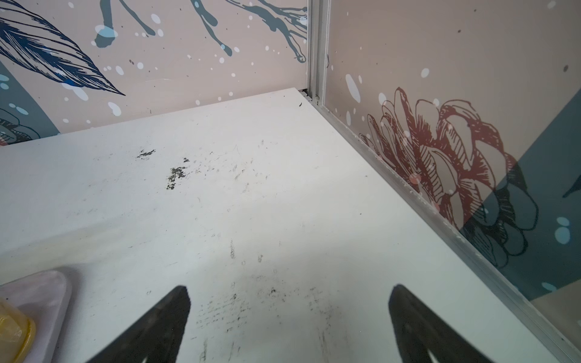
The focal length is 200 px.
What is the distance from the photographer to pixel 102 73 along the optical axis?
395 millimetres

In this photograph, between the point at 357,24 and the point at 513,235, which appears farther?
the point at 357,24

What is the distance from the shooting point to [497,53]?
187mm

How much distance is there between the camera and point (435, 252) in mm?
213

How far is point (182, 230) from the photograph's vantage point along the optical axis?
24.4 centimetres

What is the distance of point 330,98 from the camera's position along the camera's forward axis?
0.503 metres

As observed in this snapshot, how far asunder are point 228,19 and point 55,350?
1.641 feet

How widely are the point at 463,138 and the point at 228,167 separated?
1.020 ft

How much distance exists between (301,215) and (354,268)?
8.1cm

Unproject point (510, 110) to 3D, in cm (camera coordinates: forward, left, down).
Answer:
(19.0, -20.7, -5.9)

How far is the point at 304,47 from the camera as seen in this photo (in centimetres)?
48.8

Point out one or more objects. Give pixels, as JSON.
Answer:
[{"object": "amber glass", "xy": [12, 327]}]

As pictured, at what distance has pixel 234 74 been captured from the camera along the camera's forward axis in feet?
1.556

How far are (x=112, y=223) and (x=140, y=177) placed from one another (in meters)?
0.078

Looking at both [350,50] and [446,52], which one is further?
[350,50]

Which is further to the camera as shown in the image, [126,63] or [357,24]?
[126,63]

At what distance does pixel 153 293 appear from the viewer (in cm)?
19.6

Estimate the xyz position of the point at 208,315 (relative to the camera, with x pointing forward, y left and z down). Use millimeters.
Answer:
(182, 73, 115)
